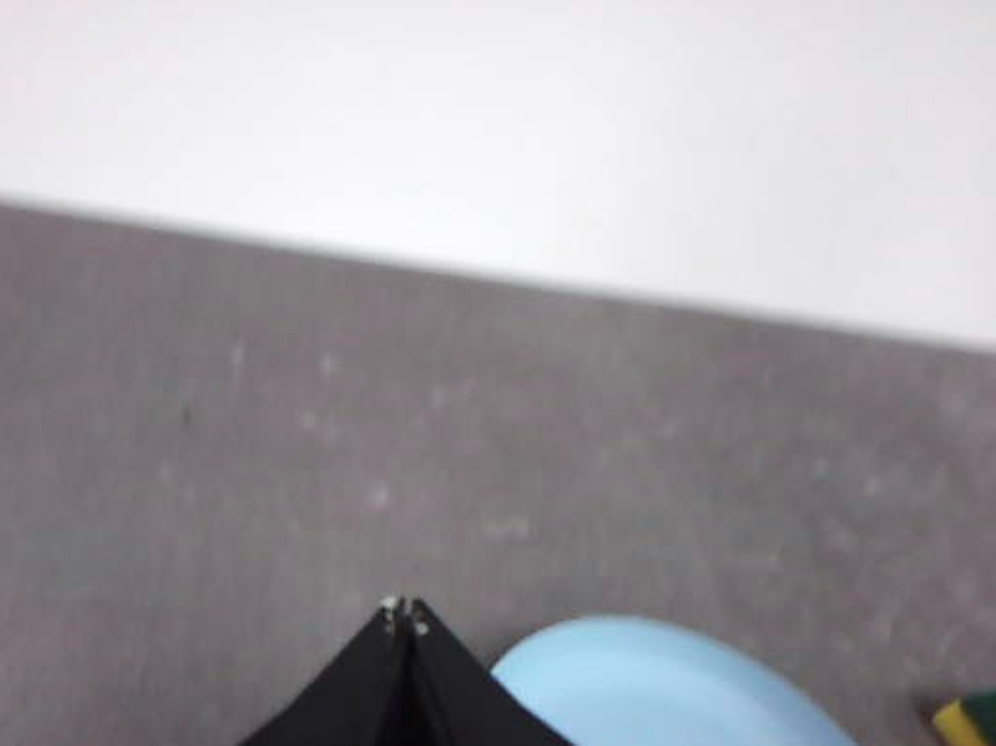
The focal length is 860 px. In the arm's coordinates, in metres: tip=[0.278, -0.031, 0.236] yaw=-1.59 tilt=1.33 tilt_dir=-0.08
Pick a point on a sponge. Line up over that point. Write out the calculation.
Sponge: at (964, 720)
Spot straight below the gripper: below the image
Error right in the image ≈ 0.338 m
Error up in the image ≈ 0.194 m
Image right, in the arm's axes = (cos(yaw), sin(yaw)) = (cos(-1.59), sin(-1.59)) = (-0.019, -1.000)
Image up, in the arm's axes = (-sin(yaw), cos(yaw)) = (1.000, -0.019)
Move = error right * image right + error up * image up = 0.338 * (-0.019, -1.000) + 0.194 * (1.000, -0.019) = (0.188, -0.342) m
New position = tip + move = (0.278, -0.031) + (0.188, -0.342) = (0.466, -0.373) m
Length of the move = sqrt(0.188^2 + (-0.342)^2) = 0.390 m
Lined up already (within 0.02 m)? 0.390 >= 0.02, so no
